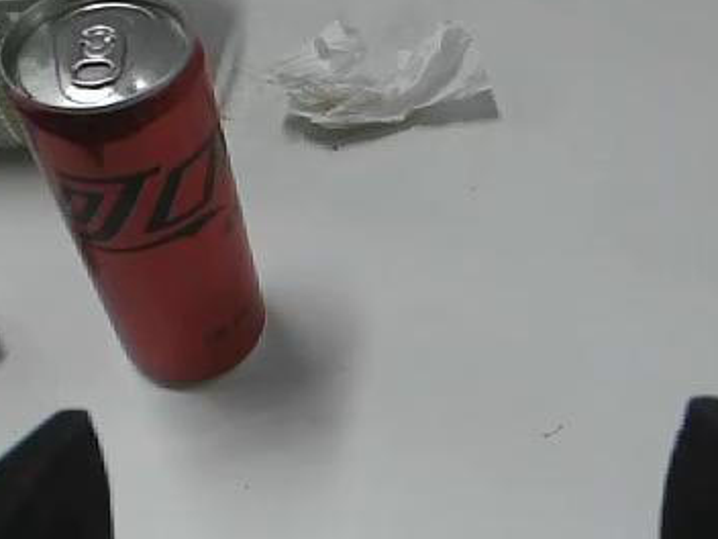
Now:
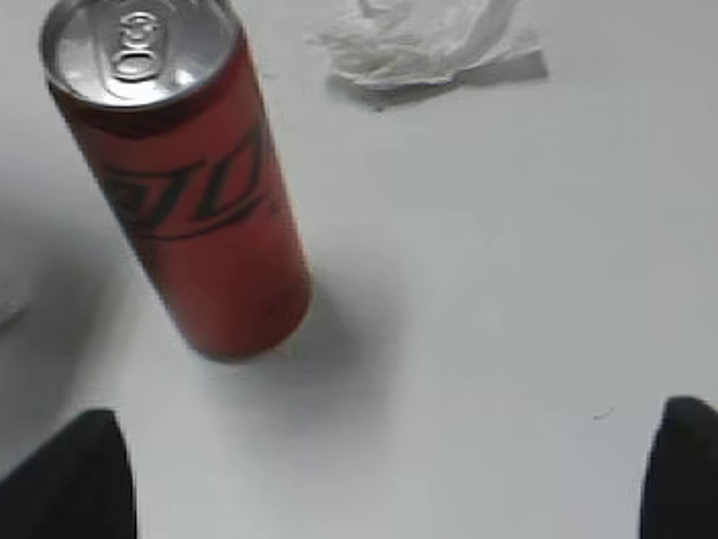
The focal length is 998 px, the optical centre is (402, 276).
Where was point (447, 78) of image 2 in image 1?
[401, 117]
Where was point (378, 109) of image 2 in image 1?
[334, 148]
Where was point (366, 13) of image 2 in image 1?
[323, 54]
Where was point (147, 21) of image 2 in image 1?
[107, 33]
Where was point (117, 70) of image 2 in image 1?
[75, 77]
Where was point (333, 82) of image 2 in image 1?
[290, 122]
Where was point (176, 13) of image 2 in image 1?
[135, 26]
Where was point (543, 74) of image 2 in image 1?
[493, 114]
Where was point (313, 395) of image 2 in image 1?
[266, 419]
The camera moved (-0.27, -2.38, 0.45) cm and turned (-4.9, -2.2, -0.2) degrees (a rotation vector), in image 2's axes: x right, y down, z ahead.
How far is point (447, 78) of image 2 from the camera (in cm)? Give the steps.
In image 1: (401, 117)
Lens distortion: small
With the camera's turn undone = (401, 117) rotated by (4.9, 2.2, 0.2) degrees = (440, 28)
Shift in y = 28 − 78 = -50 px
Pixels from centre = 28 − 276 = -248 px
Depth = (focal length × move down − pixels from centre × move ahead) / shift = (998 × (-2.38) − (-248) × 0.45) / (-50) = (-2375.24 − (-111.6)) / (-50) = -2263.64 / (-50) = 45.3 cm
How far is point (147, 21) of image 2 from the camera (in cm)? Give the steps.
In image 1: (107, 33)
Lens distortion: small
With the camera's turn undone = (107, 33) rotated by (4.9, 2.2, 0.2) degrees = (142, -57)
Shift in y = -57 − 21 = -78 px
Pixels from centre = -57 − 276 = -333 px
Depth = (focal length × move down − pixels from centre × move ahead) / shift = (998 × (-2.38) − (-333) × 0.45) / (-78) = (-2375.24 − (-149.85)) / (-78) = -2225.39 / (-78) = 28.5 cm
